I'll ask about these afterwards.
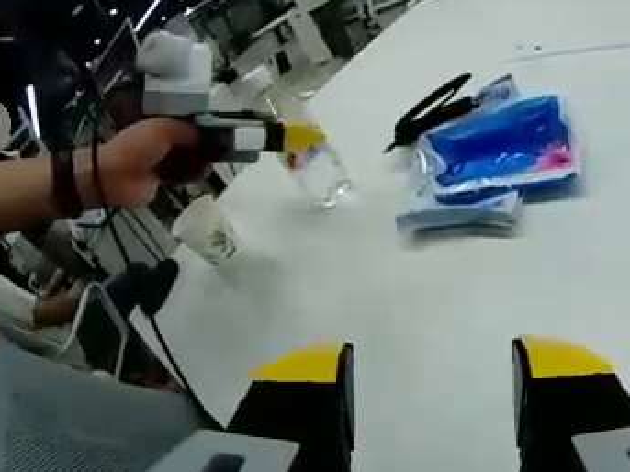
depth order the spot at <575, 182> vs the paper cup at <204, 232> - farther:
paper cup at <204, 232>
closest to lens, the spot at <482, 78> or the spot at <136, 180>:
spot at <136, 180>
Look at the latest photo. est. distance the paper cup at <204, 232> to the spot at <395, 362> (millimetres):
307
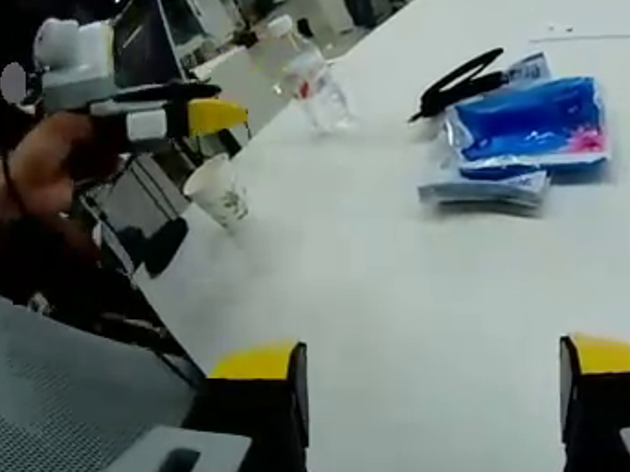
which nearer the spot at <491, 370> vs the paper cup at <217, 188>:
spot at <491, 370>
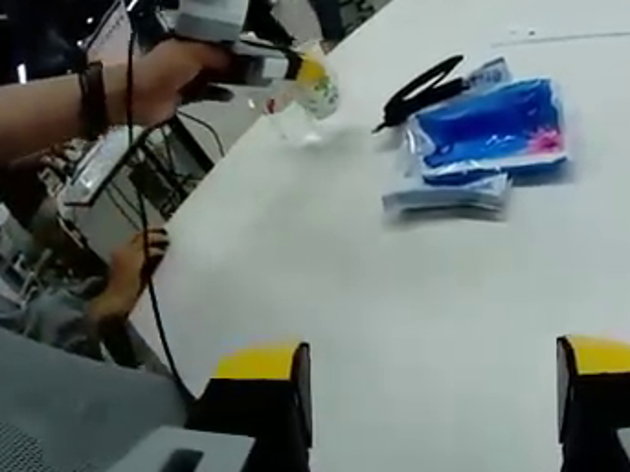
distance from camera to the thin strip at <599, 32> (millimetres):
348
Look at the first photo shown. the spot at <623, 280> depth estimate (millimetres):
186
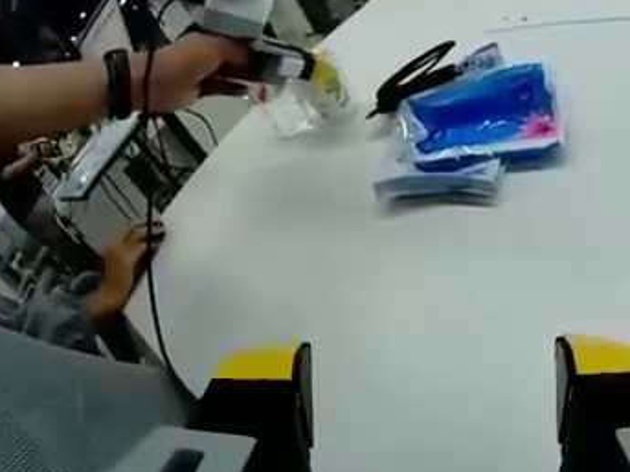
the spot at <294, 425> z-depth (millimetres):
82
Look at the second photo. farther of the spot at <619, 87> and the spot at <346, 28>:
spot at <346, 28>
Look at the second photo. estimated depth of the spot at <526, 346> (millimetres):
199
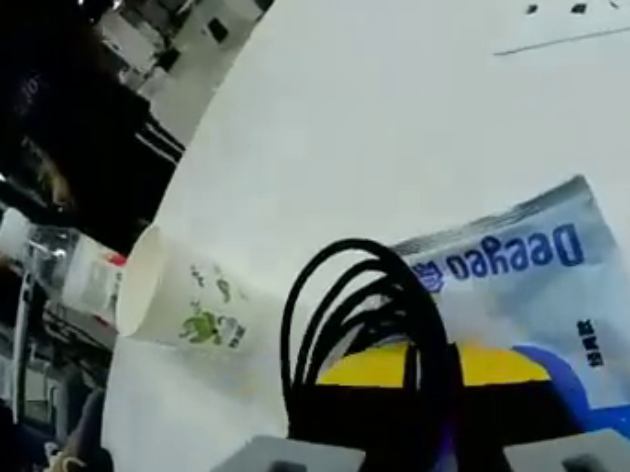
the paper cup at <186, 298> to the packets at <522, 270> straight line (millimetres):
168
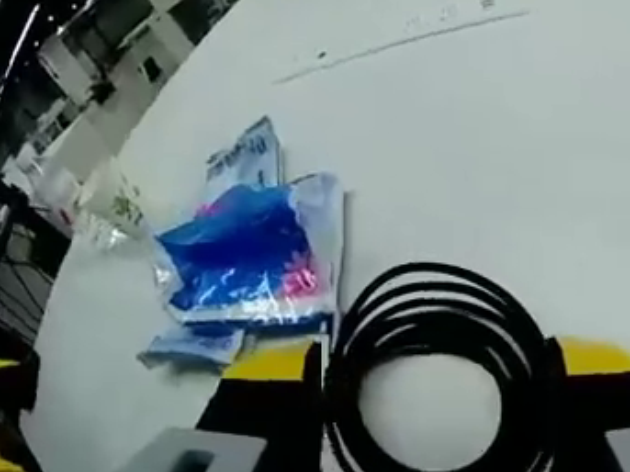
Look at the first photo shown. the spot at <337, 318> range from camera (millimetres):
327
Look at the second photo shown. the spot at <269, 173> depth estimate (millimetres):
561
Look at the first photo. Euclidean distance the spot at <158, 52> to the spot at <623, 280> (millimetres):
398
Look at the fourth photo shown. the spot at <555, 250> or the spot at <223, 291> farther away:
spot at <223, 291>
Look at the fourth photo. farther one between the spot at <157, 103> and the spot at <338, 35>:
spot at <338, 35>
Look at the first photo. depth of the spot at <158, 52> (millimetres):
296
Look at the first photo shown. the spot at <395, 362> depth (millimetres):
261
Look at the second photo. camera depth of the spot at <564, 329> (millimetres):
189
